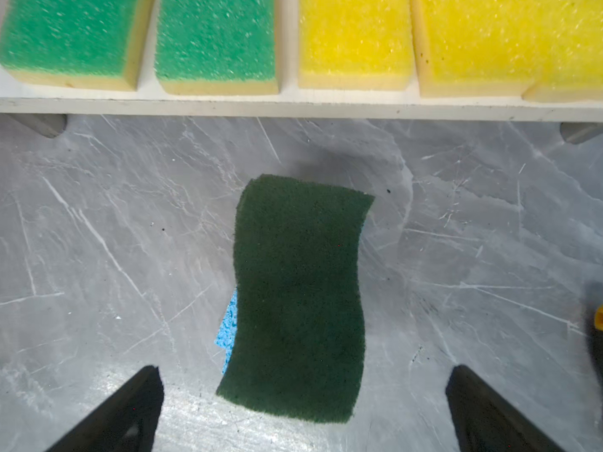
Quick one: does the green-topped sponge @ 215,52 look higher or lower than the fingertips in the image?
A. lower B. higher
B.
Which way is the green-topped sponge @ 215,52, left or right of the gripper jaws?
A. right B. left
B.
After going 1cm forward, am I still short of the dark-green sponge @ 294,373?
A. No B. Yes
B.
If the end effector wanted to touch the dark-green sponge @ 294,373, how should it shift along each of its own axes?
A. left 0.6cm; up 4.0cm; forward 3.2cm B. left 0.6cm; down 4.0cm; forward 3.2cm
B.
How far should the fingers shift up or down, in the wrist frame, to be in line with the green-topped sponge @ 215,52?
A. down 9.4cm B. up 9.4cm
B.
